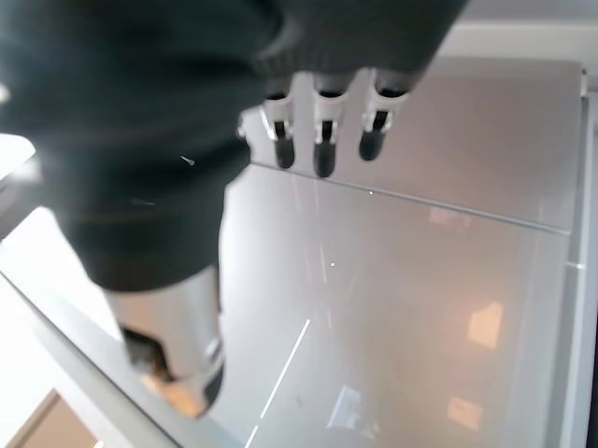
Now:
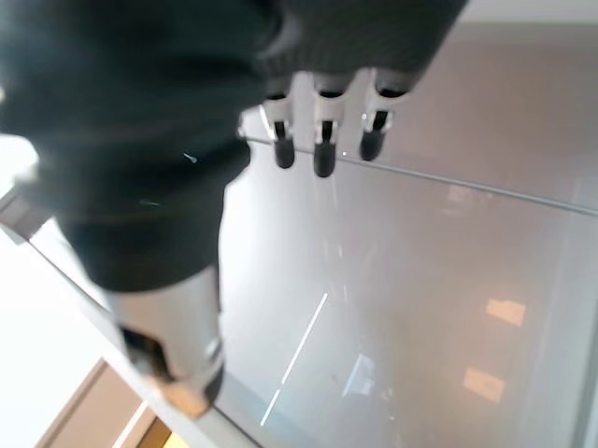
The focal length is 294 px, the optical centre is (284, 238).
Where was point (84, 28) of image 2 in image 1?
on the gripper
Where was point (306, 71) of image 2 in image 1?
on the gripper
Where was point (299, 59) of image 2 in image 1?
on the gripper
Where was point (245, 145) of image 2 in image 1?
on the gripper
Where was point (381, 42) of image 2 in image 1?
on the gripper
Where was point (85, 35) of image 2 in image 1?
on the gripper
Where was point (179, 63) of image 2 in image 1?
on the gripper
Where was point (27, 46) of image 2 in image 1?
on the gripper
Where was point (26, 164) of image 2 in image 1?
on the gripper
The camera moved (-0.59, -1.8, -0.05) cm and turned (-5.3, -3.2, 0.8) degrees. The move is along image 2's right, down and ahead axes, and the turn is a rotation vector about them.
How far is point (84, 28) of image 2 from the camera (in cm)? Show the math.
Same point in image 1: it moves with the camera, so can't triangulate
Depth by eye ≈ 4.0 cm
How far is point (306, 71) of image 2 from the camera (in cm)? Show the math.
Same point in image 1: it moves with the camera, so can't triangulate
Depth by eye ≈ 7.3 cm
